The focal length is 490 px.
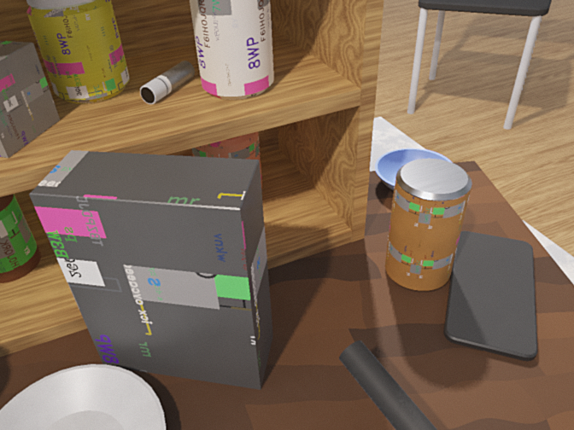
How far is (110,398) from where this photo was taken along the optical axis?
0.41m

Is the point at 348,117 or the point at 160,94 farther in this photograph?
the point at 348,117

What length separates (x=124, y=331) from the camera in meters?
0.41

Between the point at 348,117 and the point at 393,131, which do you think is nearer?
the point at 348,117

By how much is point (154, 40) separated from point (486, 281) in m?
0.45

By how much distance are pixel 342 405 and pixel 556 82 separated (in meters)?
2.38

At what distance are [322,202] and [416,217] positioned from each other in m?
0.17

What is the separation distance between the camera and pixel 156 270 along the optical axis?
0.35 meters

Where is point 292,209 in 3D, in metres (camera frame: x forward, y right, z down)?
(0.601, 0.006, -0.007)

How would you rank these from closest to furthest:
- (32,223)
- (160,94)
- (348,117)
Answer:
(160,94)
(348,117)
(32,223)

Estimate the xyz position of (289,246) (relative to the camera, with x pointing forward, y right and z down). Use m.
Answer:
(0.548, 0.003, 0.035)

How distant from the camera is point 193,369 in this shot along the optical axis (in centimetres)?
42.6

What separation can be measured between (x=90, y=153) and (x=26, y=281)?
0.765 ft

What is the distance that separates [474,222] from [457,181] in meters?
0.17

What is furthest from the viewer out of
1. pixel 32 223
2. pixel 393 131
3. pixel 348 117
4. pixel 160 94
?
pixel 393 131

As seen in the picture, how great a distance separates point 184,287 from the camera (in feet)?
1.18

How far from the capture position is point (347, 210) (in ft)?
1.84

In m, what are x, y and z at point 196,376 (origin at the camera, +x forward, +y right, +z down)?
(0.432, -0.081, 0.143)

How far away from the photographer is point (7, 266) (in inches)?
19.82

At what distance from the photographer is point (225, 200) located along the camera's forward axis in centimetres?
31.2

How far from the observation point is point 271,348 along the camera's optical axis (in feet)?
1.51

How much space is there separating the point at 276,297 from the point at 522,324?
23.0cm
